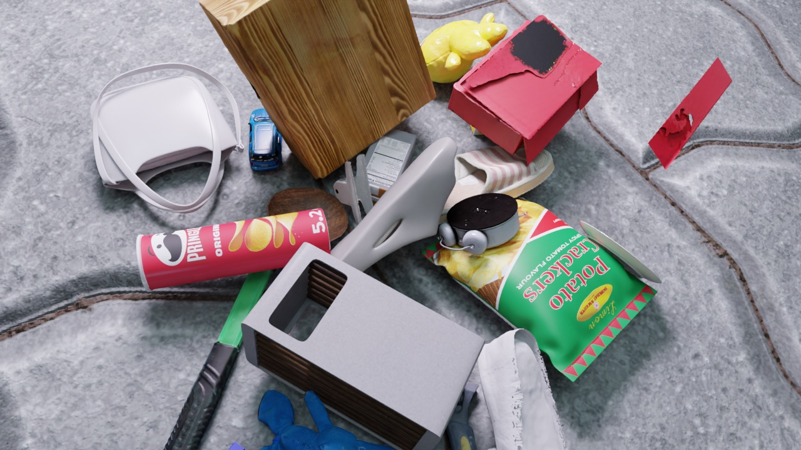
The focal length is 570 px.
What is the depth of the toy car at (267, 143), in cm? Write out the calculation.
Edge pixels: (263, 108), (262, 171)
Physical span ≈ 9.7 cm
Apparent span = √((263 - 262)² + (171 - 108)²) = 63 px
Distance = focal length · physical span / apparent span = 570 · 9.7 / 63 = 87.8 cm
